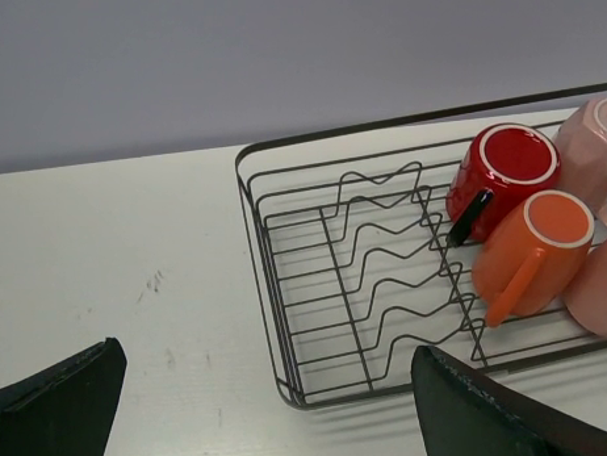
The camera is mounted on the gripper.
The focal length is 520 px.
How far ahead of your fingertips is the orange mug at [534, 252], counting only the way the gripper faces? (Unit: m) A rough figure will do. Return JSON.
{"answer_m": 0.21}
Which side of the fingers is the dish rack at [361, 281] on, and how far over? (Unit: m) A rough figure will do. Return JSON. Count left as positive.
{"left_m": -0.08}
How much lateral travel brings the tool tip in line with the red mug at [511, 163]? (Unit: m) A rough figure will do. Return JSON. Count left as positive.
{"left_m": -0.21}
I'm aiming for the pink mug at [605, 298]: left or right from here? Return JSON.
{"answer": "right"}
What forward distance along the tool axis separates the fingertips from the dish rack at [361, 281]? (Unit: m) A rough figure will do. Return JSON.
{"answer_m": 0.27}
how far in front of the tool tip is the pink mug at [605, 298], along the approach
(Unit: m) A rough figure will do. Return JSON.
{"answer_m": 0.20}
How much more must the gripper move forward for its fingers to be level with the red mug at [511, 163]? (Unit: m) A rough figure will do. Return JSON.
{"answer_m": 0.31}
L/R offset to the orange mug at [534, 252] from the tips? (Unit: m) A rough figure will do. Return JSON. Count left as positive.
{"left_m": -0.20}
